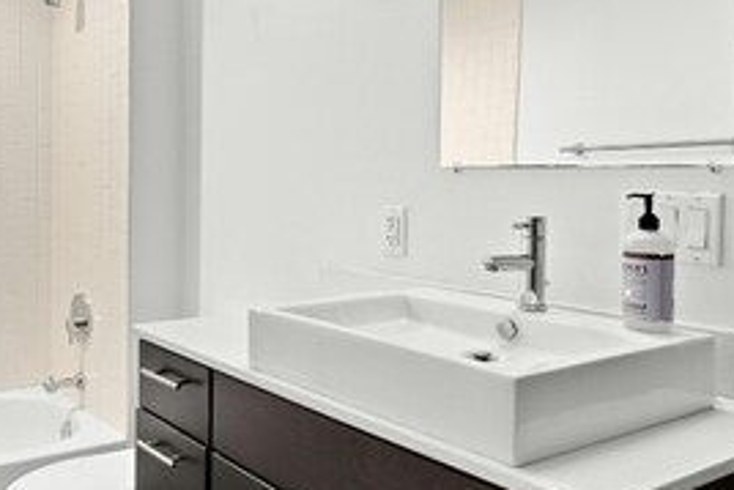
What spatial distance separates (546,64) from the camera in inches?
68.3

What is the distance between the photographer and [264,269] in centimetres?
244

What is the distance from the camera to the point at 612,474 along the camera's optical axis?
3.66 ft

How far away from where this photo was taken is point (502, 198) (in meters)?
1.81

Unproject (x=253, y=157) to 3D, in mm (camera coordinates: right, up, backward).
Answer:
(-346, 263, -2479)

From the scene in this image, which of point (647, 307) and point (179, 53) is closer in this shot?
point (647, 307)

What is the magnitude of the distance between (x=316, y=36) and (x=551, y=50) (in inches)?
28.3

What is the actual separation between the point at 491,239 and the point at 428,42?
476mm

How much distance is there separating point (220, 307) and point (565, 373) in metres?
1.63

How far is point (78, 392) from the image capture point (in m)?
3.10

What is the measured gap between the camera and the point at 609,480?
109cm

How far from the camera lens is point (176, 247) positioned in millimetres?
2872

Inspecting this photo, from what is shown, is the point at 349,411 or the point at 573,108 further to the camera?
the point at 573,108

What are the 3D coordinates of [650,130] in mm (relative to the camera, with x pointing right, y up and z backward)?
(478, 204, -1581)

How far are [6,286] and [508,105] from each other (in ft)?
7.44

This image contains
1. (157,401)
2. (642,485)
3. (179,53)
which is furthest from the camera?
(179,53)

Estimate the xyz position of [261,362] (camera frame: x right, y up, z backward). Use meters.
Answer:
(-0.20, -0.21, -1.52)

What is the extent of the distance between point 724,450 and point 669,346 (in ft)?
0.53

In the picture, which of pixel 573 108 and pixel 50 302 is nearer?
pixel 573 108

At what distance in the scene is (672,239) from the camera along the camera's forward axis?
1.53 metres

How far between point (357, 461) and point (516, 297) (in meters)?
0.63

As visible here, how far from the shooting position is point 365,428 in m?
1.27

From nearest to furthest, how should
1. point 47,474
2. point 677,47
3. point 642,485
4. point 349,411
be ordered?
point 642,485
point 349,411
point 677,47
point 47,474
